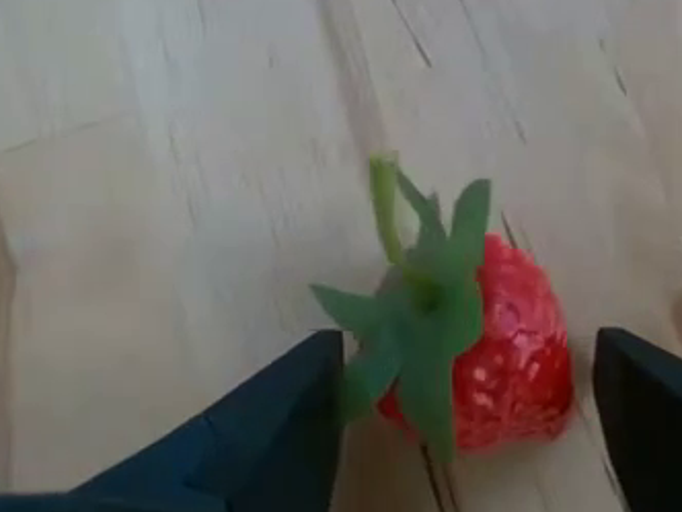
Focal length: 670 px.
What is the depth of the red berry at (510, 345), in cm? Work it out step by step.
True span ~ 3.0 cm
Edges: (506, 242), (515, 440)
Span in pixels = sqrt((515 - 506)**2 + (440 - 242)**2) = 198 px
Depth = focal length * true span / span in pixels = 670 * 3.0 / 198 = 10.2 cm
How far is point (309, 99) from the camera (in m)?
0.122
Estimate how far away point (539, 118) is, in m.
0.118
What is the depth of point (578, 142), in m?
0.117
